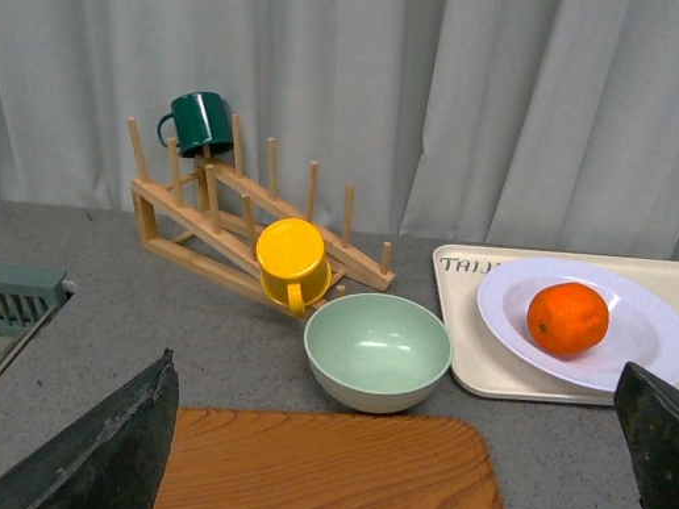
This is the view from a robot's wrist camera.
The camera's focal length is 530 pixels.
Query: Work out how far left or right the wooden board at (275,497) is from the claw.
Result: left: 6 cm
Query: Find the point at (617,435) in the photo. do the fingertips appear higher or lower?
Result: higher
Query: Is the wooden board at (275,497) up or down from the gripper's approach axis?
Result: down
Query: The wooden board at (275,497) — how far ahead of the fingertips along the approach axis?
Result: 18 cm
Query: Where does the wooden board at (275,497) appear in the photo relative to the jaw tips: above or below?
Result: below
